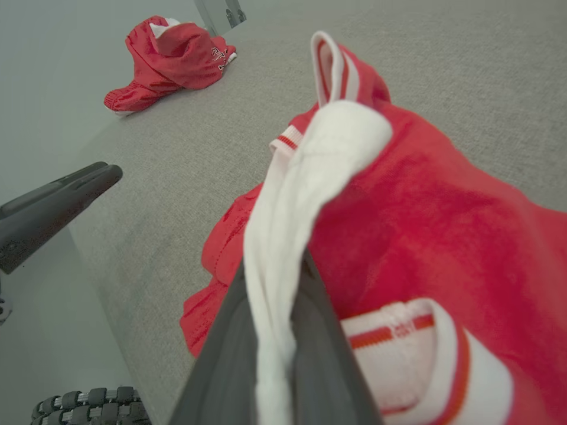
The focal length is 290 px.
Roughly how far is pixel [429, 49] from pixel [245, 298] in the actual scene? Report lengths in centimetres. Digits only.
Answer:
27.5
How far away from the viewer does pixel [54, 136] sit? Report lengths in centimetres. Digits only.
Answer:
74.7
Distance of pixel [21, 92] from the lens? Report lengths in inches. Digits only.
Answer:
26.0
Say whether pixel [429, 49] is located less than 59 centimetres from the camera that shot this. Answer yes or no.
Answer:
Yes.
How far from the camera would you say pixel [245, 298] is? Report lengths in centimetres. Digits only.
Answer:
7.3
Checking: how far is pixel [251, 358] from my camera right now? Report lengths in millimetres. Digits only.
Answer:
62
